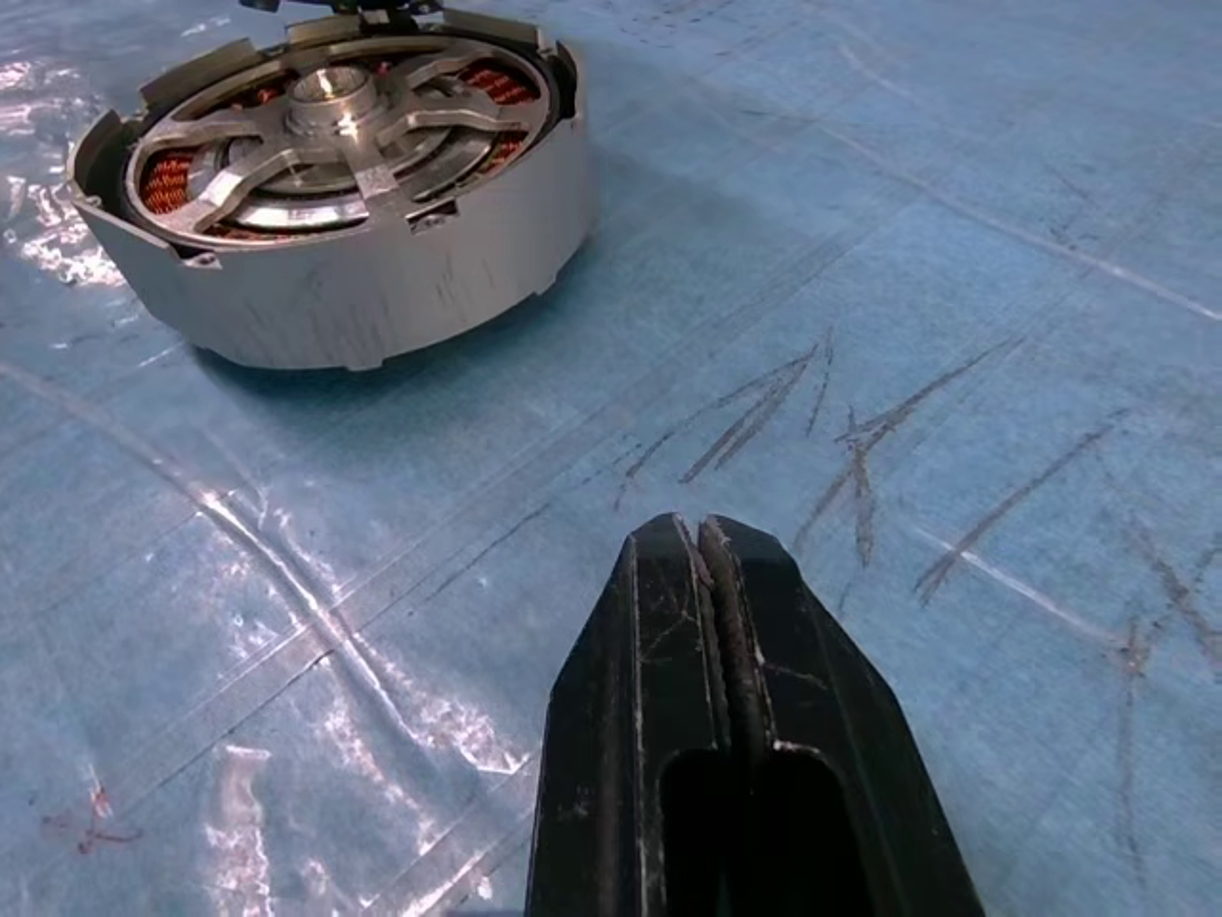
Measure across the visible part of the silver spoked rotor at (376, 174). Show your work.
True size ≈ 9.0 cm
Edges: (128, 280), (580, 89)
Size in the image = √((580 - 128)² + (280 - 89)²) = 491 px
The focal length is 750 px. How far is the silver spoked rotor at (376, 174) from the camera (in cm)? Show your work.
Depth = focal length · true size / size in the image = 750 · 9.0 / 491 = 13.7 cm
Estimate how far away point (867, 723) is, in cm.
6.3
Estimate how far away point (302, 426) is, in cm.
14.0
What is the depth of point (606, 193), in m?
0.177
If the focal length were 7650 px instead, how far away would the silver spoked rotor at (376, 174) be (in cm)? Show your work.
Depth = focal length · true size / size in the image = 7650 · 9.0 / 491 = 140.2 cm
